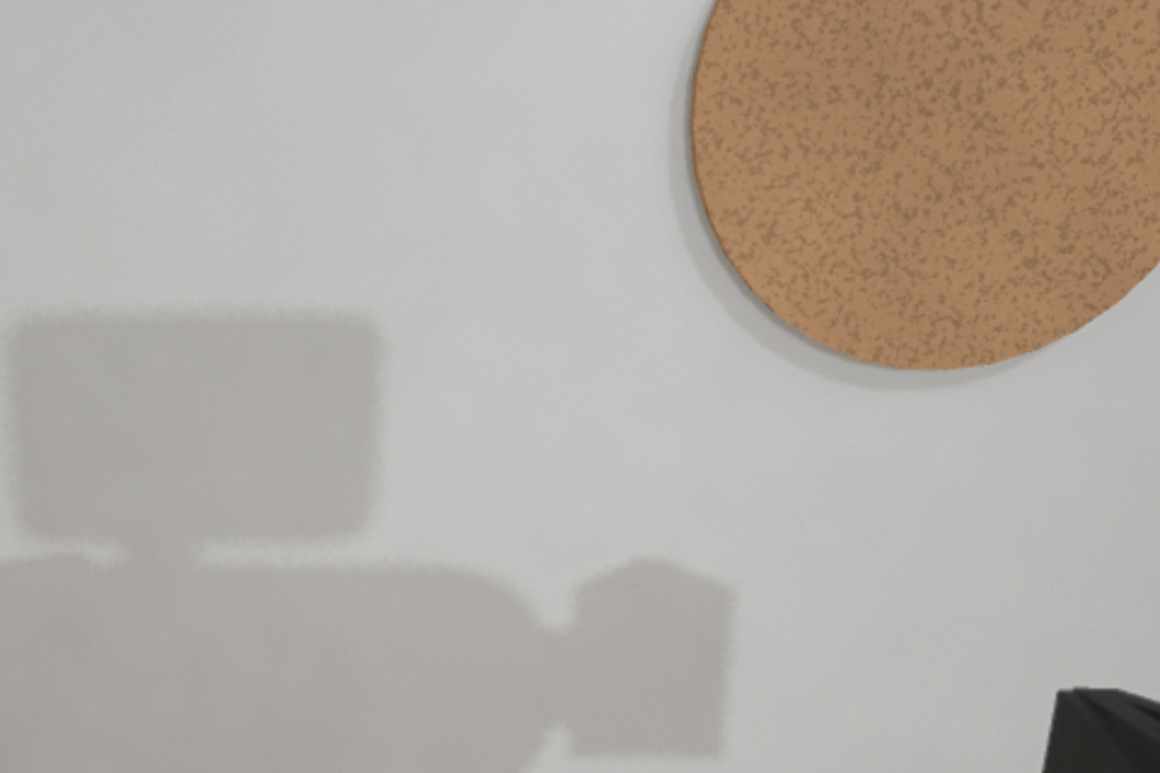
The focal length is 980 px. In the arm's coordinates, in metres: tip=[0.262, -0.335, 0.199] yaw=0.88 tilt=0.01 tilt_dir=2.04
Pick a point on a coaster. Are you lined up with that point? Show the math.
Coaster: pixel (958, 148)
Spot straight below the gripper: (500, 449)
Gap right in the image ≈ 0.080 m
Gap up in the image ≈ 0.058 m
Image right, in the arm's axes = (cos(yaw), sin(yaw)) = (cos(0.88), sin(0.88)) = (0.637, 0.771)
Image up, in the arm's axes = (-sin(yaw), cos(yaw)) = (-0.771, 0.637)
Move = gap right × image right + gap up × image up = 0.080 × (0.637, 0.771) + 0.058 × (-0.771, 0.637) = (0.006, 0.099) m
Goal = tip + move = (0.262, -0.335) + (0.006, 0.099) = (0.268, -0.236) m
Distance to move = √(0.006² + 0.099²) = 0.099 m
Lined up (within 0.02 m)? 0.099 ≥ 0.02, so no
